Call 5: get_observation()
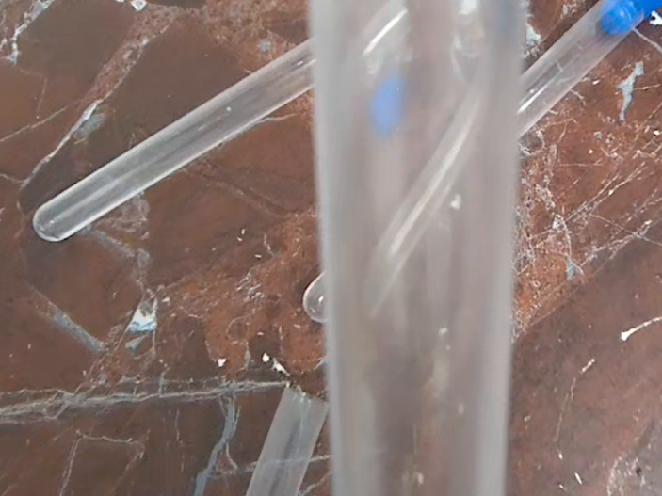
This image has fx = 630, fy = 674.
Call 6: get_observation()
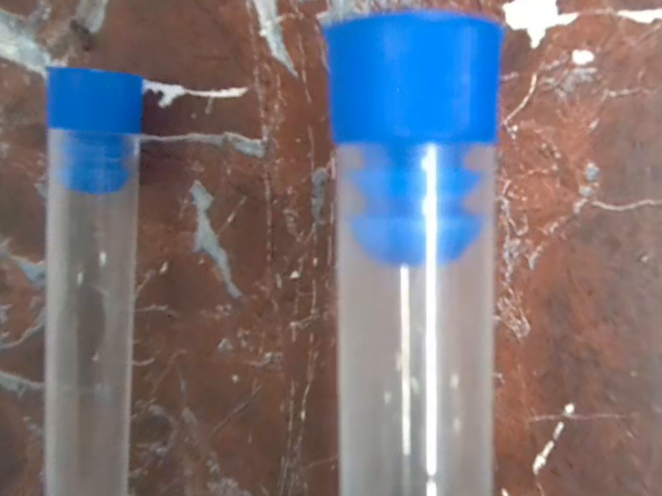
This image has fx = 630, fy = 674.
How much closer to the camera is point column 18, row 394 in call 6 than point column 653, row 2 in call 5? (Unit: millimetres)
55 mm
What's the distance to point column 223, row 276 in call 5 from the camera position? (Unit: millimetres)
232 mm
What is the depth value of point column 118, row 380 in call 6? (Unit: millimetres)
130 mm
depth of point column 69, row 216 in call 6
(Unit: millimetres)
123 mm
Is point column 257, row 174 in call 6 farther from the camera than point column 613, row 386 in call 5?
no
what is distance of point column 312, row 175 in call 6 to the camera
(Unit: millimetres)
121 mm
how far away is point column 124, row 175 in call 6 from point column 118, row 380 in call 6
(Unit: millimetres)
37 mm
